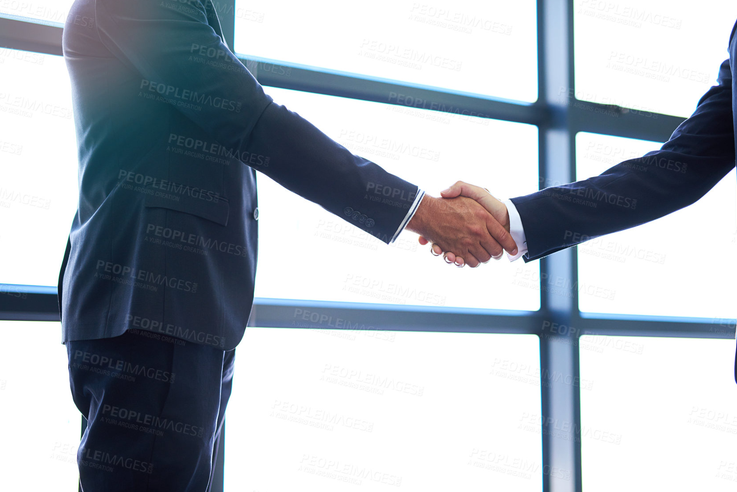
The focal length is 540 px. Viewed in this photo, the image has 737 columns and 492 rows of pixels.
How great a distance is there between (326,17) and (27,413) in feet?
5.40

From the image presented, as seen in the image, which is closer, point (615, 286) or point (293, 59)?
point (293, 59)

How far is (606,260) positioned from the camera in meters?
2.33

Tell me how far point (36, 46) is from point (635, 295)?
2.41 meters

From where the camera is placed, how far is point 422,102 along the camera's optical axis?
208 centimetres

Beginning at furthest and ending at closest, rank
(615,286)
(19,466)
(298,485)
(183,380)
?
1. (615,286)
2. (298,485)
3. (19,466)
4. (183,380)

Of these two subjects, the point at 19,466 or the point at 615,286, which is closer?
the point at 19,466

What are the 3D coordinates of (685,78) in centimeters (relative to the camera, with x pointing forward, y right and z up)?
(260, 152, 80)

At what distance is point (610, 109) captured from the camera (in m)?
2.31

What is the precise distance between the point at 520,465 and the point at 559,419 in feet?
0.79

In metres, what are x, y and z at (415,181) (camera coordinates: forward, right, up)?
(2.09, 0.18, 0.25)

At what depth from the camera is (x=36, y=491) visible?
1583 mm

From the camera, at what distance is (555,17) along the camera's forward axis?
7.54 ft

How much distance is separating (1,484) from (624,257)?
7.87ft

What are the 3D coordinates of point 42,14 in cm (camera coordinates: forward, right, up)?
(162, -98, 69)

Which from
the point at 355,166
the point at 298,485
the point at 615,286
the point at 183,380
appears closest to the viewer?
the point at 183,380

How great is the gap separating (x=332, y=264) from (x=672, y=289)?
1.58 meters

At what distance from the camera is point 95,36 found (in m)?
1.11

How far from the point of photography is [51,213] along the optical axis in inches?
64.8

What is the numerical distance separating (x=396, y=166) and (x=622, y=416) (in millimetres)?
1430

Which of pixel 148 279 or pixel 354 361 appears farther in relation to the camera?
pixel 354 361

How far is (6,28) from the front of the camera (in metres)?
1.55

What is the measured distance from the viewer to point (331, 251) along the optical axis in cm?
196
